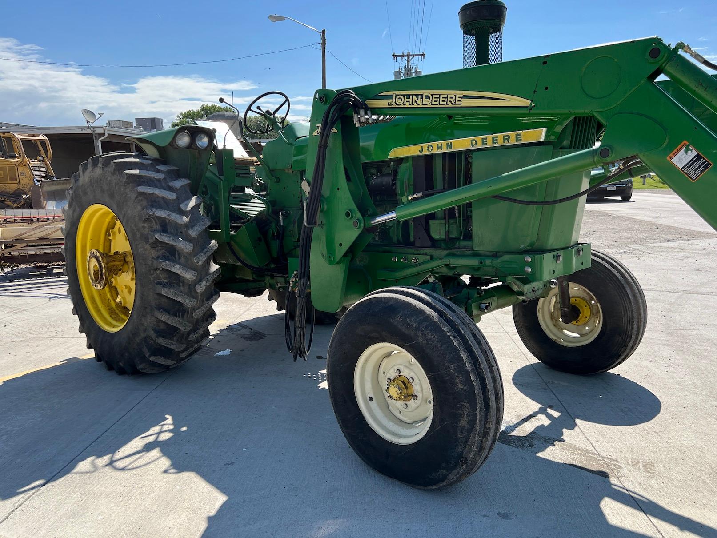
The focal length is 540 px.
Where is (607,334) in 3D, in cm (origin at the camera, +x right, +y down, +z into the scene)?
(185, 49, 400)

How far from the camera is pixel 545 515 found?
247 cm

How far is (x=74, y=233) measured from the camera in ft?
14.5

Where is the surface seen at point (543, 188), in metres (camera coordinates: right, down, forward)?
(1.05, -0.46, 3.06)

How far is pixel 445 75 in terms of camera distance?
303 cm

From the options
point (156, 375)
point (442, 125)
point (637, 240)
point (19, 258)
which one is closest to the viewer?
point (442, 125)

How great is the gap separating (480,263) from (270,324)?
304cm

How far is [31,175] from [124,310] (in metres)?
11.2

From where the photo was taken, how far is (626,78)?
254 centimetres

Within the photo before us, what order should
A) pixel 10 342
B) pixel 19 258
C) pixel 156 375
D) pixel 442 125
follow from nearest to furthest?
1. pixel 442 125
2. pixel 156 375
3. pixel 10 342
4. pixel 19 258

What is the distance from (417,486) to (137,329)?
2.36 m

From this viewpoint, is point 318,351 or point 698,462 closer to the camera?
point 698,462

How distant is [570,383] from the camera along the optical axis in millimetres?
4051

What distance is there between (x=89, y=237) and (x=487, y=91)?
338 cm

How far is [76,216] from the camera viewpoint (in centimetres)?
438

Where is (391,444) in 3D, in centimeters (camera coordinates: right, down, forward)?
(17, 90, 275)

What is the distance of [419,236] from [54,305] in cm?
495

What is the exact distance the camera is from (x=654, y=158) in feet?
8.12

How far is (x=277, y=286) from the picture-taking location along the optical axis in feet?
15.3

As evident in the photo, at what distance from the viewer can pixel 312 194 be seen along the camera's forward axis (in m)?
3.42

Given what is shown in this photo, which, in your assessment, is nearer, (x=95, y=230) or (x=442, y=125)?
(x=442, y=125)

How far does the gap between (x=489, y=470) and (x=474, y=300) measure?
101 centimetres

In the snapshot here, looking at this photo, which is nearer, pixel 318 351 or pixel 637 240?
pixel 318 351
